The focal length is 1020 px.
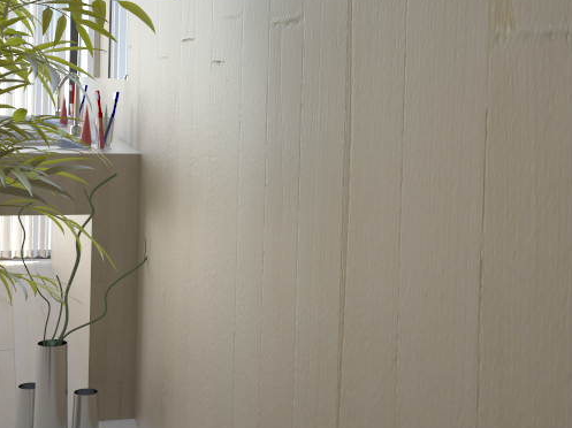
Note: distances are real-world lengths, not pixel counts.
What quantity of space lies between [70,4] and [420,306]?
96cm

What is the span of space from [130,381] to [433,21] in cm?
229

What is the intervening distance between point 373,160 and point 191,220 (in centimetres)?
111

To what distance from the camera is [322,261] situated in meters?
1.28

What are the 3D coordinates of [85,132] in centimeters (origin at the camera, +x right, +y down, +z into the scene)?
(-61, -25, 311)

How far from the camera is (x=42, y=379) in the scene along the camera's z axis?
2.74m

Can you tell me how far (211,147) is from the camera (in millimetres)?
1962

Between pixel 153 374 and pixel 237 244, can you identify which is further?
pixel 153 374

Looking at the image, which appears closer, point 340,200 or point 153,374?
point 340,200

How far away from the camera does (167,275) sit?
248cm

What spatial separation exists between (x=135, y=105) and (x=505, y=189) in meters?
2.38

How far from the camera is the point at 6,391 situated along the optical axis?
3289mm

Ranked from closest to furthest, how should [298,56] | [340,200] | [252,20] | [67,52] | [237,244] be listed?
1. [340,200]
2. [298,56]
3. [252,20]
4. [237,244]
5. [67,52]

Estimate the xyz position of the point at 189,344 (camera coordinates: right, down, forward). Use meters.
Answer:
(-0.20, 0.27, 2.19)

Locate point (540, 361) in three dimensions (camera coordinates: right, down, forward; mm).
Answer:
(189, 109, 769)

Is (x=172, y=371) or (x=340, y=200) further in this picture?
(x=172, y=371)

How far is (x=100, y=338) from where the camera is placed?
301 centimetres

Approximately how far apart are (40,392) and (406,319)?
6.29 feet

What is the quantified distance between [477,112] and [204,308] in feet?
4.10

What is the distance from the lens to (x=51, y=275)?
200 inches

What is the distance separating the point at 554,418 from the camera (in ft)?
2.47

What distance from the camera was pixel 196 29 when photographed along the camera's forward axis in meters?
2.11

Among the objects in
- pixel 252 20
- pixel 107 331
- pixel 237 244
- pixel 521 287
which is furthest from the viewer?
pixel 107 331
